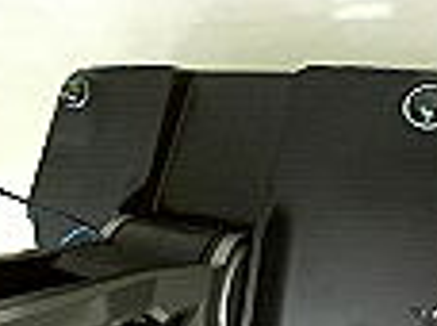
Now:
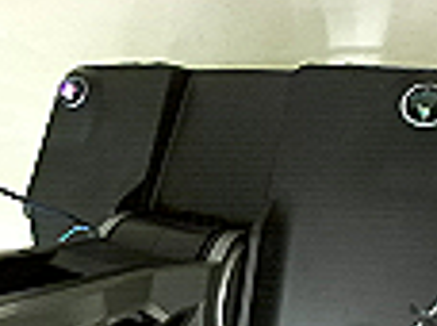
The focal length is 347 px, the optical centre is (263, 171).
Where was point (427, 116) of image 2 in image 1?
[431, 118]
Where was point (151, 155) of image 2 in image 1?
[154, 156]
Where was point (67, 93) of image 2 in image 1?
[70, 94]
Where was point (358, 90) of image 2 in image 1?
[361, 91]
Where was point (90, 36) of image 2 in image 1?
[92, 37]
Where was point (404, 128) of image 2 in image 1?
[408, 131]
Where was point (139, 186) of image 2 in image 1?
[143, 185]
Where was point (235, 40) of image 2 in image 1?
[238, 41]
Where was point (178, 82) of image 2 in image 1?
[180, 85]
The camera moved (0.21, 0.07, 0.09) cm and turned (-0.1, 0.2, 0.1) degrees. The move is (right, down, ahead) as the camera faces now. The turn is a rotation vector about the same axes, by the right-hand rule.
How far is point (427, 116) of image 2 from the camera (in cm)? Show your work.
Match in image 1: (431, 118)
Lens distortion: small
With the camera's turn undone = (431, 118) rotated by (0.1, -0.2, -0.1) degrees = (429, 117)
Parallax in x = 429 - 427 = 2 px, too small to triangulate
Estimated depth ≈ 40.4 cm
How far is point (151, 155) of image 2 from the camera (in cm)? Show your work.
Match in image 1: (154, 156)
Lens distortion: small
With the camera's turn undone = (154, 156) rotated by (0.1, -0.2, -0.1) degrees = (153, 156)
Parallax in x = 153 - 151 = 2 px, too small to triangulate
Estimated depth ≈ 51.5 cm
